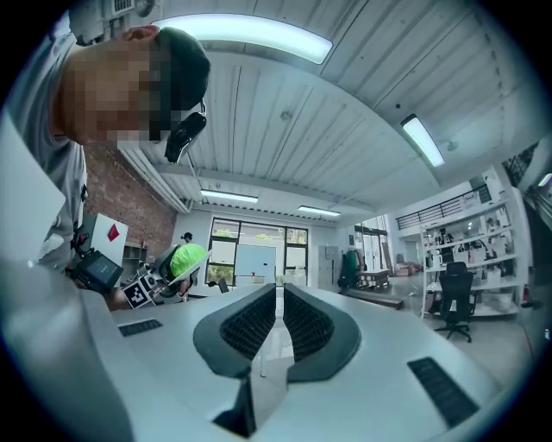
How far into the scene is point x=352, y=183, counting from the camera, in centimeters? 200.8 centimeters
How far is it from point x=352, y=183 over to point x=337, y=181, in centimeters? 27.1 centimeters
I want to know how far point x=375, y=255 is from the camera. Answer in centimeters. 367.8 centimeters
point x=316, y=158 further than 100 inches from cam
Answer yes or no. No
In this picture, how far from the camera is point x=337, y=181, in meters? 2.033 meters
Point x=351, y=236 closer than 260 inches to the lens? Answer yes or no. Yes
